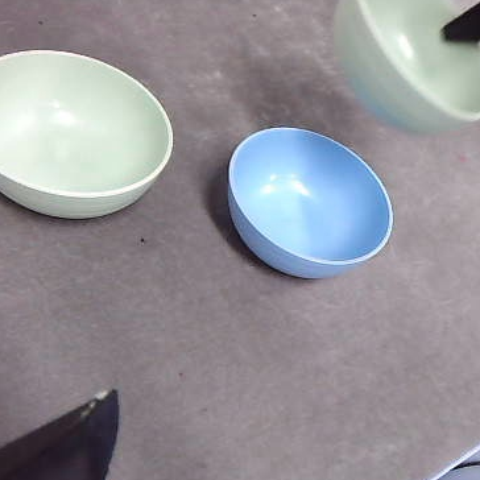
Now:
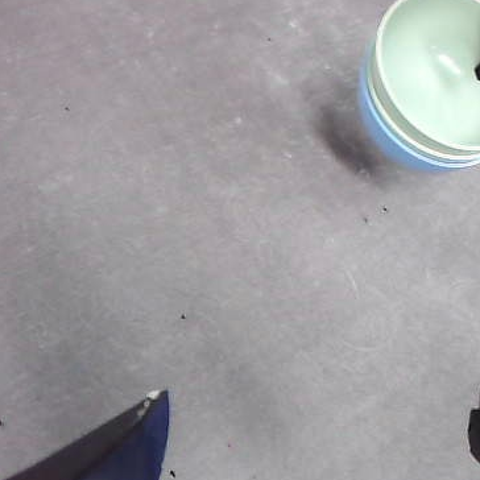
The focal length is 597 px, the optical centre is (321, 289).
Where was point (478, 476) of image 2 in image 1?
[431, 442]
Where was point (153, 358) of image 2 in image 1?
[106, 273]
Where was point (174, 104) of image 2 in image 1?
[154, 46]
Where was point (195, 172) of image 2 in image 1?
[170, 109]
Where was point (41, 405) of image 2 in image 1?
out of view
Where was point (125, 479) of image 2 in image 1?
on the gripper
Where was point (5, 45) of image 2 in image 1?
out of view
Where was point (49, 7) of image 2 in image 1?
out of view
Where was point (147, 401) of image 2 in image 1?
on the gripper
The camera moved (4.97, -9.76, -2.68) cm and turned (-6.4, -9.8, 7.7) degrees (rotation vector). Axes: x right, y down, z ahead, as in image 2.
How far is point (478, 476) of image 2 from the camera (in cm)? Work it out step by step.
Match in image 1: (431, 442)
Lens distortion: small
With the camera's turn undone = (431, 442) rotated by (6.4, 9.8, -7.7) degrees = (553, 355)
Shift in y = 355 - 476 = -121 px
Pixels from centre = 355 - 289 = 66 px
Depth = (focal length × move down - pixels from centre × move ahead) / shift = (597 × (-9.76) - 66 × (-2.68)) / (-121) = (-5826.72 - (-176.88)) / (-121) = -5649.84 / (-121) = 46.7 cm
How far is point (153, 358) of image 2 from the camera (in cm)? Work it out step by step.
Match in image 1: (106, 273)
Lens distortion: small
With the camera's turn undone = (106, 273) rotated by (6.4, 9.8, -7.7) degrees = (210, 229)
Shift in y = 229 - 358 = -129 px
Pixels from centre = 229 - 289 = -60 px
Depth = (focal length × move down - pixels from centre × move ahead) / shift = (597 × (-9.76) - (-60) × (-2.68)) / (-129) = (-5826.72 - 160.8) / (-129) = -5987.52 / (-129) = 46.4 cm
